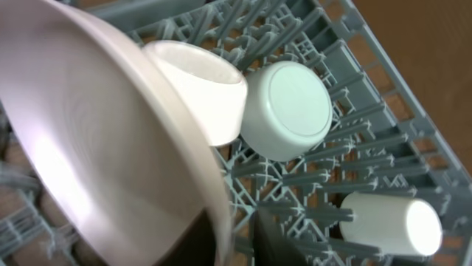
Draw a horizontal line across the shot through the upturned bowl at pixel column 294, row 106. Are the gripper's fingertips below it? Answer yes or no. Yes
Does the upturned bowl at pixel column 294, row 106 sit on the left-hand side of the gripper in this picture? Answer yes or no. No
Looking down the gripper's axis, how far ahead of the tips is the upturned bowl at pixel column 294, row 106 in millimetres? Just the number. 164
